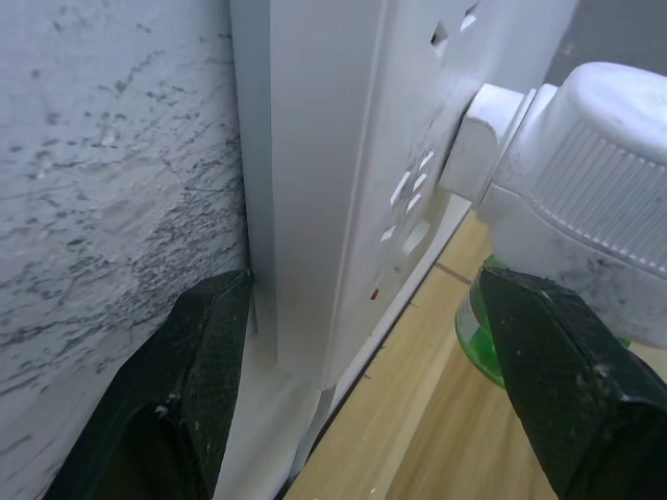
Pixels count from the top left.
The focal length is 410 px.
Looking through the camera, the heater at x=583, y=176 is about 82 mm away.
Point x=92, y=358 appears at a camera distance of 74 mm.
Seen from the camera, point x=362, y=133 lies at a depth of 64 mm.
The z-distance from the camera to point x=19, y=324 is 59 mm.
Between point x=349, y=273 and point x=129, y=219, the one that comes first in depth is point x=129, y=219.
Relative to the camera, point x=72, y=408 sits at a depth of 74 mm.
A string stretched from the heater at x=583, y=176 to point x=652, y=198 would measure 12 mm.
